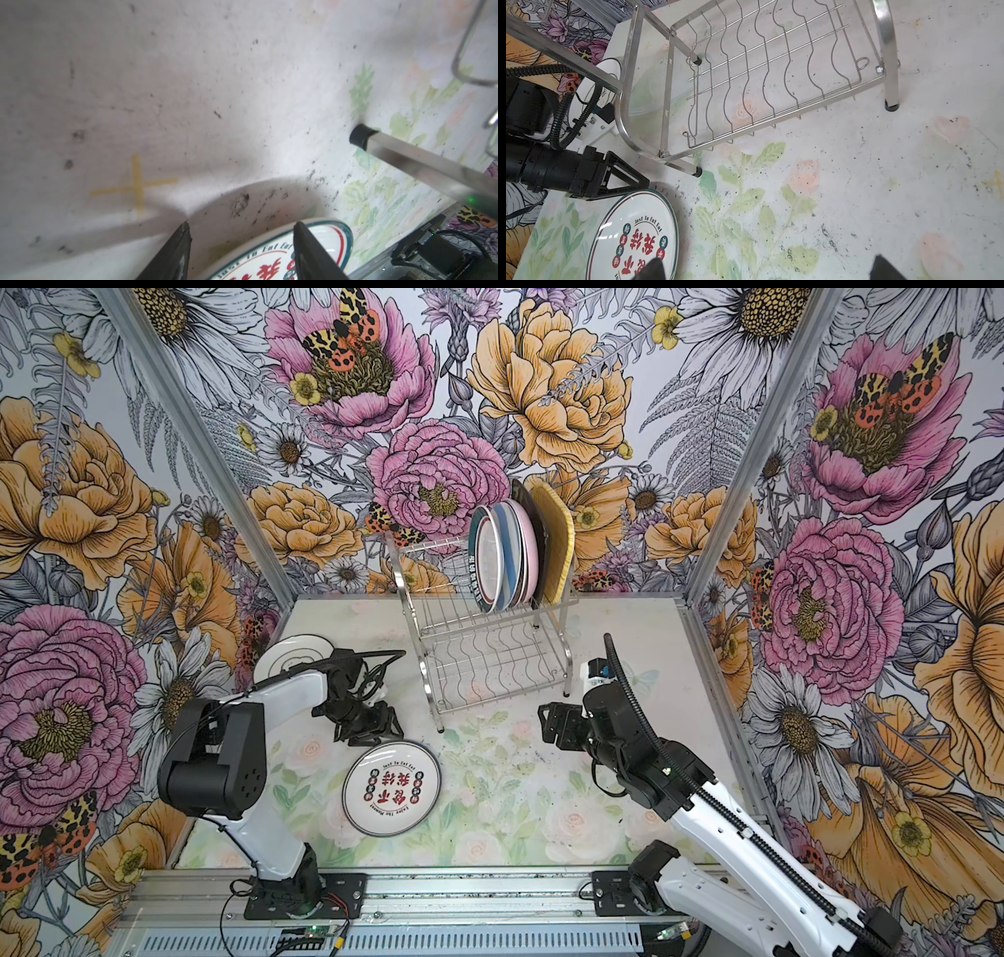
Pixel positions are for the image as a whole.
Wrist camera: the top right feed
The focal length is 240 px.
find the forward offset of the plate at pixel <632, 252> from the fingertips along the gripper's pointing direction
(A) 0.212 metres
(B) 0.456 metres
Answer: A
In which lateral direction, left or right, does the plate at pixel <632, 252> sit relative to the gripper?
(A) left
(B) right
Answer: A
